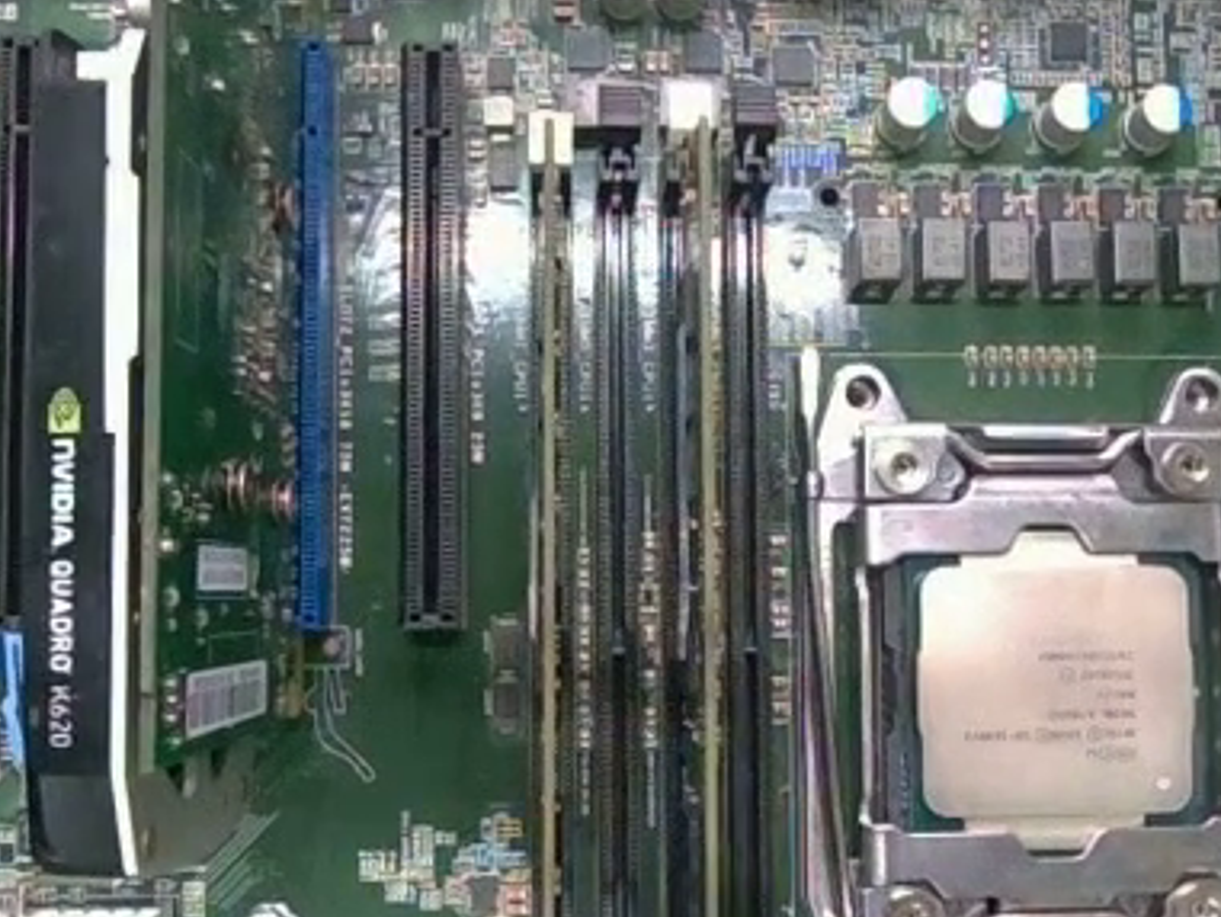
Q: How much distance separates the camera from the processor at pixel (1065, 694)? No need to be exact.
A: around 20 cm
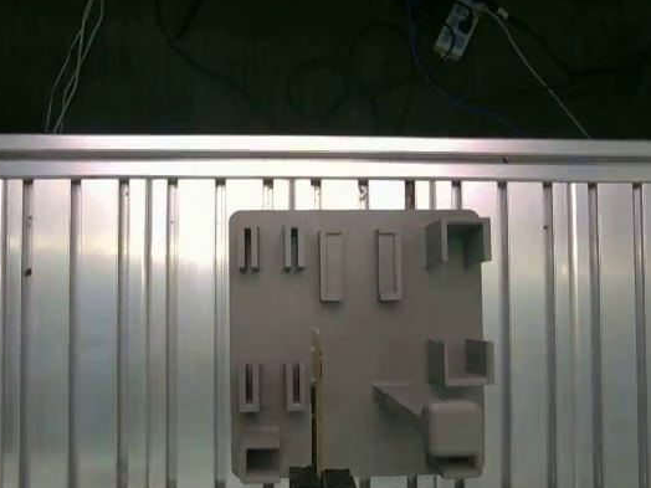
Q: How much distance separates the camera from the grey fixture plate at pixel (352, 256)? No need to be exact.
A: around 40 cm
